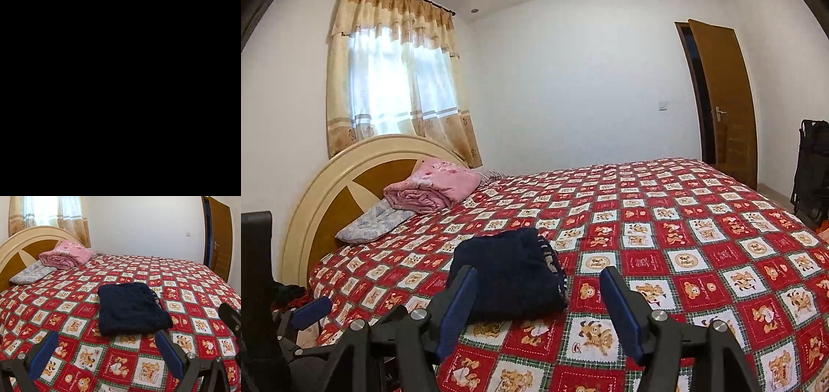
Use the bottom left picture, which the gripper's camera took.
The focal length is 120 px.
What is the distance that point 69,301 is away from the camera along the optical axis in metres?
0.496

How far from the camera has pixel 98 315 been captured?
16.05 inches

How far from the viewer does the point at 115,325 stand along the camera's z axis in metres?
0.306

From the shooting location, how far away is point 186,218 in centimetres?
173.3

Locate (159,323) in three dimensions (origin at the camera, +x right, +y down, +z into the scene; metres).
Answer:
(0.112, 0.081, 0.313)

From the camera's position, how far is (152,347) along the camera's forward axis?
290mm

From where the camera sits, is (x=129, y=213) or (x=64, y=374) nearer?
(x=64, y=374)

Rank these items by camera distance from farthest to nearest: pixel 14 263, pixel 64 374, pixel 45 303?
pixel 14 263 > pixel 45 303 > pixel 64 374

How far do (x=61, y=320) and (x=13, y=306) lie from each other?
0.382m

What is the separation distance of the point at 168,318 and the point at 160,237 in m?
2.169

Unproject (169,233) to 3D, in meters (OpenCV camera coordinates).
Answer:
(1.003, -1.193, 1.951)

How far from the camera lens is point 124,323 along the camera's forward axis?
1.030ft

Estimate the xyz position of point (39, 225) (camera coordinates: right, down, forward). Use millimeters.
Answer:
(-921, -832, 942)

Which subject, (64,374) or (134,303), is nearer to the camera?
(64,374)

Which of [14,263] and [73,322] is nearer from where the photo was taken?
[73,322]

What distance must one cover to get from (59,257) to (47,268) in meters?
0.171

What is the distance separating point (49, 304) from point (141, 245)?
81.44 inches

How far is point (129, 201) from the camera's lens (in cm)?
177.3

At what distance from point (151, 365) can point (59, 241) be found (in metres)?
1.610

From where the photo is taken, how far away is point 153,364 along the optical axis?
0.811 ft

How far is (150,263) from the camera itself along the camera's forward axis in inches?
45.06

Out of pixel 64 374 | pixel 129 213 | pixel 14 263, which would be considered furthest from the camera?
pixel 129 213

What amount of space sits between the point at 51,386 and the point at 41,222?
154.9cm
